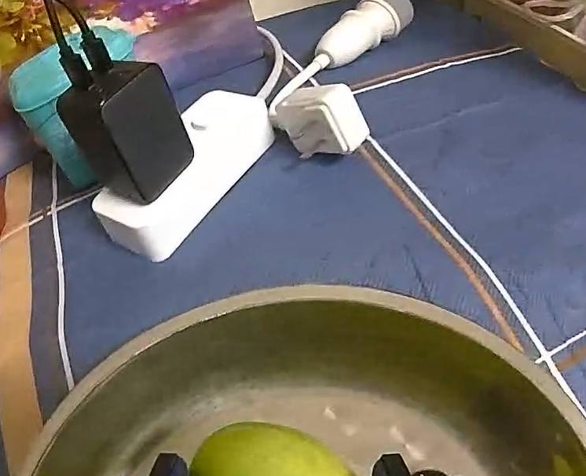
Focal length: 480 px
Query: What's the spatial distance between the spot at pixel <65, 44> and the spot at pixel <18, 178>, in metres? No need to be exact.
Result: Approx. 0.19 metres.
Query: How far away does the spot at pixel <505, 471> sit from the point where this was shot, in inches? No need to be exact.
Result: Approx. 6 inches.
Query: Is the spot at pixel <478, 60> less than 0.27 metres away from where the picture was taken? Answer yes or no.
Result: No.
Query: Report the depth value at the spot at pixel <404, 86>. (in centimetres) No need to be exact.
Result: Approx. 33 centimetres.
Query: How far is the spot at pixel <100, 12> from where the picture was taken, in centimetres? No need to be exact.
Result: Approx. 31 centimetres.
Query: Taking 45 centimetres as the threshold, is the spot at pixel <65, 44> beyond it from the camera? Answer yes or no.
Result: No.
